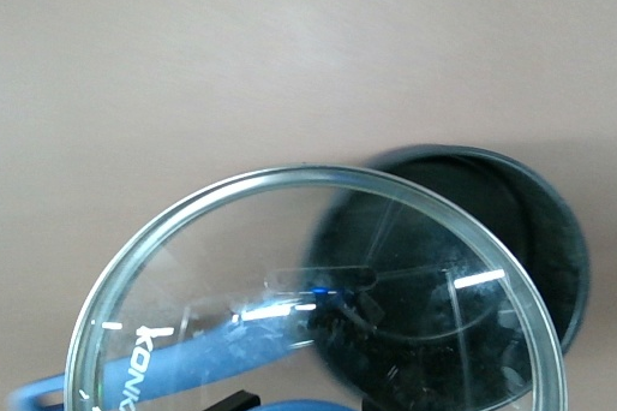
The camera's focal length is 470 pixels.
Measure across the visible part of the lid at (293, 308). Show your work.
Real size ≈ 16.2 cm
Opposite edges: (84, 306), (545, 311)
Apparent size = √((545 - 84)² + (311 - 306)²) = 461 px
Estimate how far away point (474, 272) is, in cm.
17.7
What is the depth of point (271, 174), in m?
0.168
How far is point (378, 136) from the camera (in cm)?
33.0
